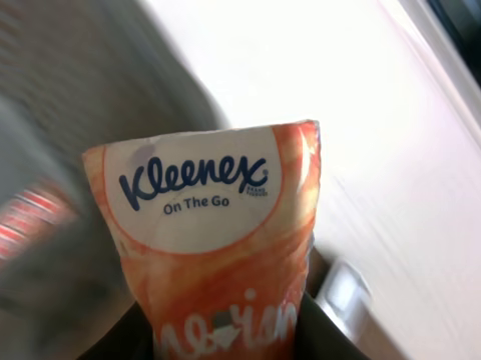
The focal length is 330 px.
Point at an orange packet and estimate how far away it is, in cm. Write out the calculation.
Pixel: (206, 195)
Opposite edges: (122, 256), (309, 238)
Size in the image = sqrt((309 - 122)^2 + (256 - 238)^2) = 188 px
Real size: about 4.1 cm
Distance from the camera = focal length * real size / size in the image = 330 * 4.1 / 188 = 7.2 cm
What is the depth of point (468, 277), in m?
0.557
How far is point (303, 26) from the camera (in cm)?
45.1
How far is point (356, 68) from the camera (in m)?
0.450
